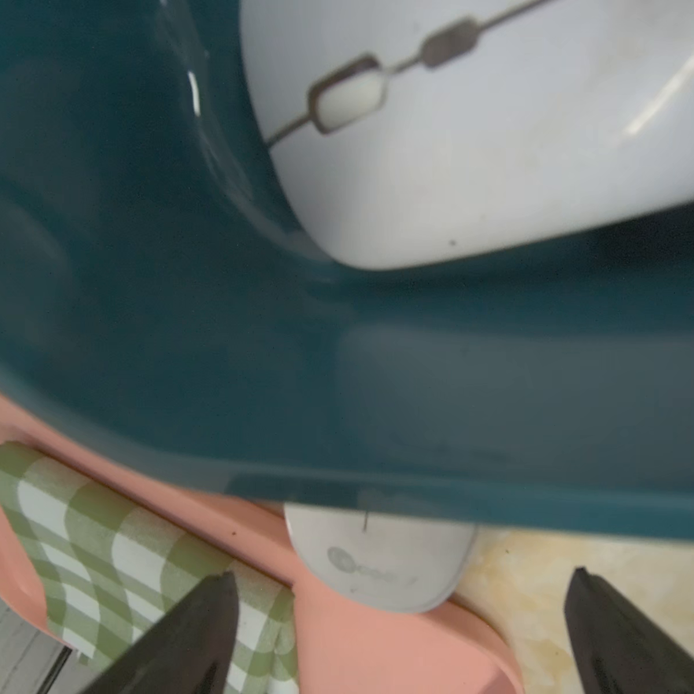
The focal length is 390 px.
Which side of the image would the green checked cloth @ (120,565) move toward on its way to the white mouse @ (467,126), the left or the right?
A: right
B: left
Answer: A: right
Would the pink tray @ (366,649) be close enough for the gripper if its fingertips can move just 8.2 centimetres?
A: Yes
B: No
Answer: B: No
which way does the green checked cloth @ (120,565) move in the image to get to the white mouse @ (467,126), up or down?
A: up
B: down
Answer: A: up
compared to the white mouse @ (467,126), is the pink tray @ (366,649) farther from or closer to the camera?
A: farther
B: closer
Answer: A: farther
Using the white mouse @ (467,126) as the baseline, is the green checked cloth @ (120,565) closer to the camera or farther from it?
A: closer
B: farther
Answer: B: farther
